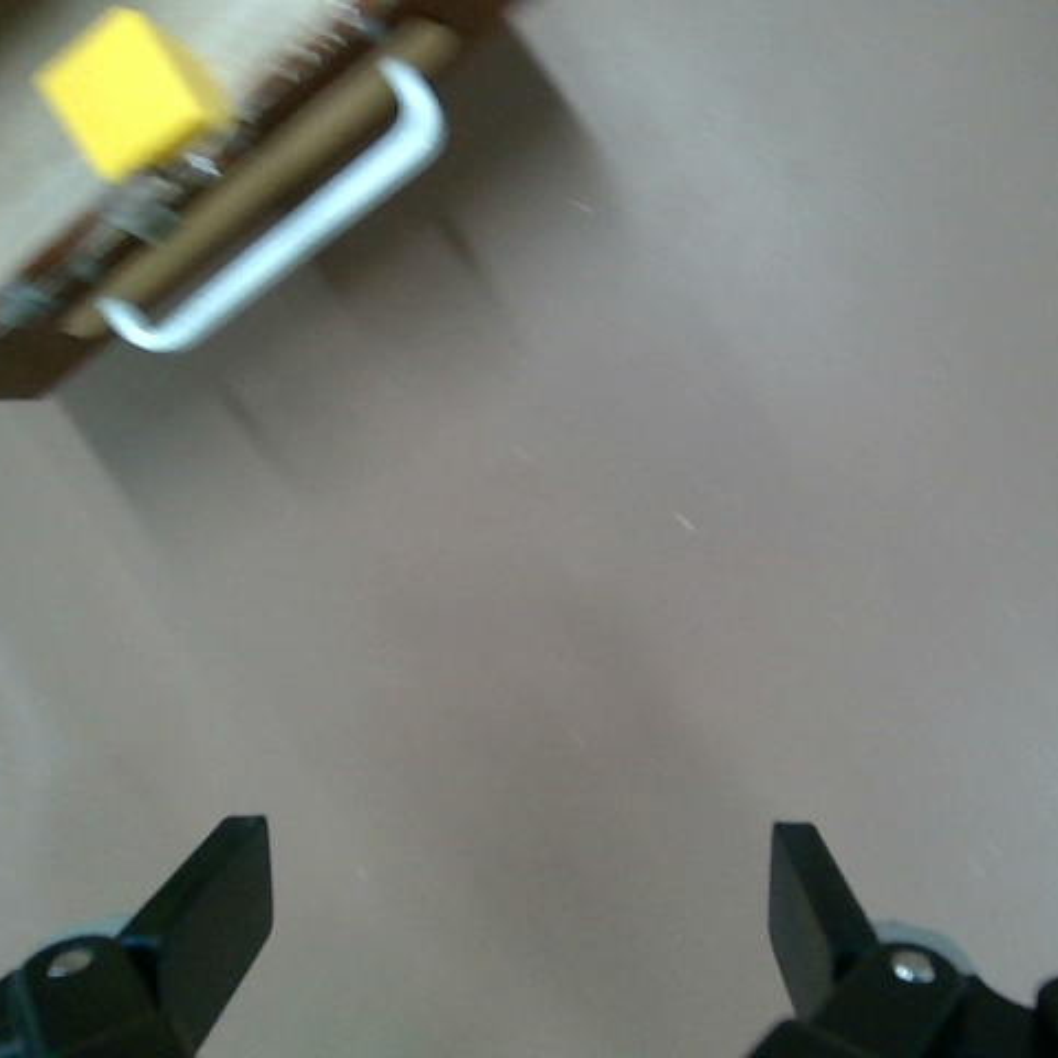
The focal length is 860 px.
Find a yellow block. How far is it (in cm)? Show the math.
Pixel: (126, 89)
Opposite edges: (73, 139), (187, 53)
Size in pixels = sqrt((187 - 73)^2 + (139 - 53)^2) = 143 px
Real size: about 5.8 cm
Depth = focal length * real size / size in pixels = 860 * 5.8 / 143 = 34.9 cm
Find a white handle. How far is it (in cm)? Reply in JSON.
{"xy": [415, 137], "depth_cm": 33.2}
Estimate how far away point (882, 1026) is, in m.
0.09
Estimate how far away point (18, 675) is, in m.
0.56
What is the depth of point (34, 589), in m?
0.55
